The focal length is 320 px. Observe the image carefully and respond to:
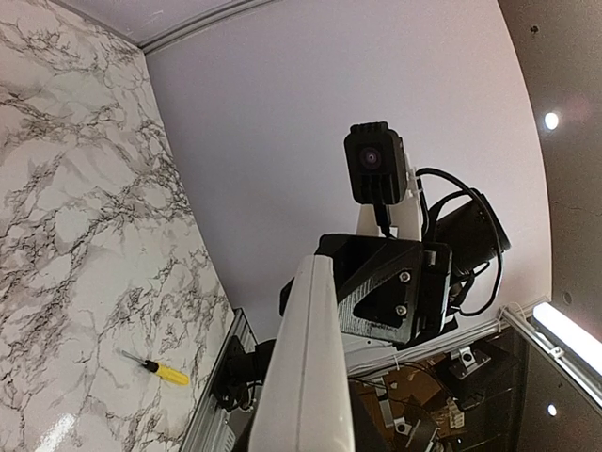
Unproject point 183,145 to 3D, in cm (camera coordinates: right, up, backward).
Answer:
(-29.8, 21.0, -71.1)

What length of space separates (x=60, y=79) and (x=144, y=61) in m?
0.344

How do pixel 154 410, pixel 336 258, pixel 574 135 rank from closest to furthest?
1. pixel 336 258
2. pixel 154 410
3. pixel 574 135

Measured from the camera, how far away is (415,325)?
0.188 metres

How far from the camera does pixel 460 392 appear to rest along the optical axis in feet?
2.349

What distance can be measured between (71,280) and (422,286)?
1.176 feet

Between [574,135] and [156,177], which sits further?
[574,135]

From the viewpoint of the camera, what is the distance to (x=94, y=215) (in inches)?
14.33

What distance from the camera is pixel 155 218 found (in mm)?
528

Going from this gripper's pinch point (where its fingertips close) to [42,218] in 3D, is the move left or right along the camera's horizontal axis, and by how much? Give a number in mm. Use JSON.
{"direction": "left", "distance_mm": 295}

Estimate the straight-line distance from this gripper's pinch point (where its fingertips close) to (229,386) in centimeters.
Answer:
54.9

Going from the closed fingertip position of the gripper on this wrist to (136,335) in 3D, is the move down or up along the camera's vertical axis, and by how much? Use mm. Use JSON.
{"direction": "down", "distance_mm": 88}

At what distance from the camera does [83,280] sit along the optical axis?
12.24 inches

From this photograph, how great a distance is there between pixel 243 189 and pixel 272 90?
9.57 inches

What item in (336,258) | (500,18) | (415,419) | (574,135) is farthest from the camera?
(574,135)

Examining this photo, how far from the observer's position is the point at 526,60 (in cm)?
157.4

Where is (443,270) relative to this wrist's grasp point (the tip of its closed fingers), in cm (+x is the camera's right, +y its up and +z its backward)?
(8.9, 2.8, -10.3)

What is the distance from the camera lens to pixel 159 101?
0.686 m

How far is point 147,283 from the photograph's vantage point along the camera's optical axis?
44.7cm

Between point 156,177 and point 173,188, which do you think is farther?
point 173,188

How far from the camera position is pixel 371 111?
0.694 metres

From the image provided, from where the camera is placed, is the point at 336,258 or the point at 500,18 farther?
the point at 500,18

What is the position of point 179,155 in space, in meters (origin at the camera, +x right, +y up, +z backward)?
(-0.311, 0.186, -0.716)

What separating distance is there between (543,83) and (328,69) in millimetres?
1788

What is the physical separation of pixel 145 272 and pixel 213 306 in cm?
23.6

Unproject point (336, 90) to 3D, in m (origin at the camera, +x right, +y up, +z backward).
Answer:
(0.068, 0.327, -0.685)

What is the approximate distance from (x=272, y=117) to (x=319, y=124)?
110 mm
